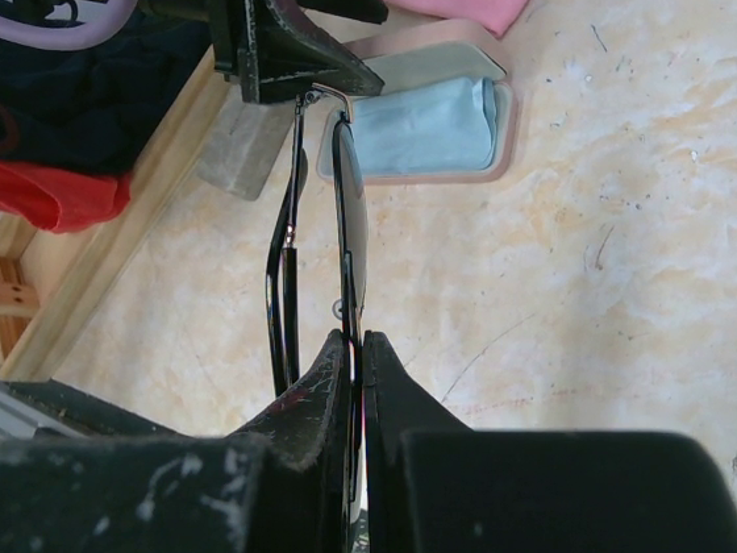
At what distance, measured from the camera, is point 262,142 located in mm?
462

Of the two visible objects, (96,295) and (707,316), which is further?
(96,295)

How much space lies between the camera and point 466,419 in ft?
1.066

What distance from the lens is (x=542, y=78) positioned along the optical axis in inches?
13.54

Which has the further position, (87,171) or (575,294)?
(87,171)

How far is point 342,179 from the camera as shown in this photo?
14.1cm

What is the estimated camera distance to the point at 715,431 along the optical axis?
0.251 m

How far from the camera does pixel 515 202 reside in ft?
1.106

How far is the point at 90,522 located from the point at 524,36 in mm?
397

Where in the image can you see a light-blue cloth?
(431, 127)

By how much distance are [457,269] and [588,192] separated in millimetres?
96

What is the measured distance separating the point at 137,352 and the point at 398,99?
37.1cm

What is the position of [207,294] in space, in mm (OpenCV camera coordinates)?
(-154, 17, 496)

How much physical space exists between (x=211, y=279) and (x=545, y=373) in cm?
32.5

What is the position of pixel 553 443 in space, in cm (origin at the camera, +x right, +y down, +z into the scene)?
(1.2, 1.1, 3.4)

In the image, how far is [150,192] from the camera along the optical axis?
0.540 m

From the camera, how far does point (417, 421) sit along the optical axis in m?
0.083

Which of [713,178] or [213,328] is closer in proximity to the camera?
[713,178]
